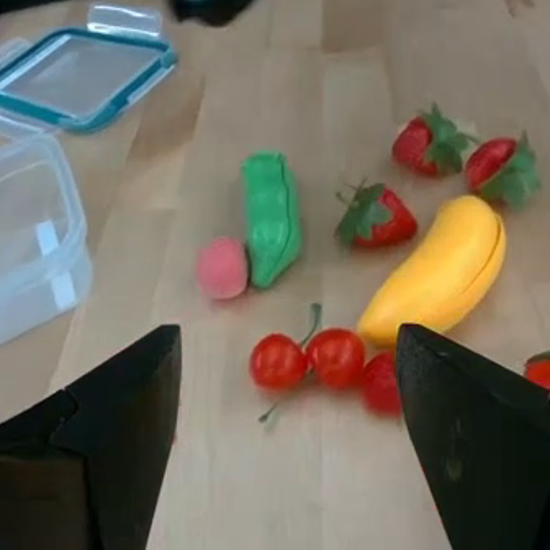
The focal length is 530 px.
Operator: Compared with the yellow banana, which side edge of the frame is the green pea pod closer to, right or left?
Robot: left
Operator: If the yellow banana were spun around to face directly away from the green pea pod, which side of the picture would it be facing, right or left?
Robot: right
